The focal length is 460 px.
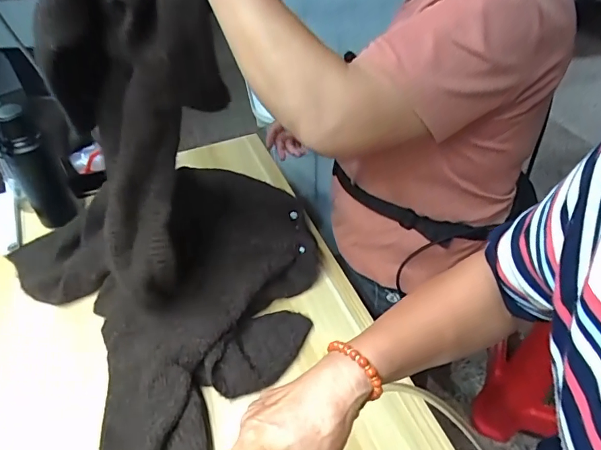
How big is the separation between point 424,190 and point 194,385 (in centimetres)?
41.8

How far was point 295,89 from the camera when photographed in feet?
1.522

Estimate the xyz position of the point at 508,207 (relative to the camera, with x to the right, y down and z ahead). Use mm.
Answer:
(303, -25, 671)

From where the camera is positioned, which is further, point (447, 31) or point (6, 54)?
point (6, 54)

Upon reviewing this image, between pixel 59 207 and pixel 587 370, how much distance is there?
2.905 feet

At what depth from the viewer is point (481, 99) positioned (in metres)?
0.483

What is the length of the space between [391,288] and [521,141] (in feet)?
0.967

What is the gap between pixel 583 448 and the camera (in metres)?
0.269

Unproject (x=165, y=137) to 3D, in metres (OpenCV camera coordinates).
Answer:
(-0.163, -0.106, 0.550)

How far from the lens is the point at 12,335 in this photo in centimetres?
76.0

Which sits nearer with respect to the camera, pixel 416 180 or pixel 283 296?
pixel 416 180

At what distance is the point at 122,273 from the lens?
2.002 ft

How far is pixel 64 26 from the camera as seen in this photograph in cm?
44.6

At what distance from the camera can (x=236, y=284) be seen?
70.0 centimetres

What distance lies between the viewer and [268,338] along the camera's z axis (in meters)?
0.671

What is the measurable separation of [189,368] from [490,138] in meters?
0.490

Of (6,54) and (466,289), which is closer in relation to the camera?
(466,289)

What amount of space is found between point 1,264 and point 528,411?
1.208 metres

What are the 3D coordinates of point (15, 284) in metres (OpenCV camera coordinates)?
(-0.496, 0.104, 0.784)

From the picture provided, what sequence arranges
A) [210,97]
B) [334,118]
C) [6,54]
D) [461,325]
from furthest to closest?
1. [6,54]
2. [210,97]
3. [334,118]
4. [461,325]

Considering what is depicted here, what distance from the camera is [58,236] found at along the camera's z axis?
0.854m

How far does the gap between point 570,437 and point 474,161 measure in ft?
1.163

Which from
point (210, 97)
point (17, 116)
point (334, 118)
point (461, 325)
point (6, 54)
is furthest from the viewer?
point (6, 54)
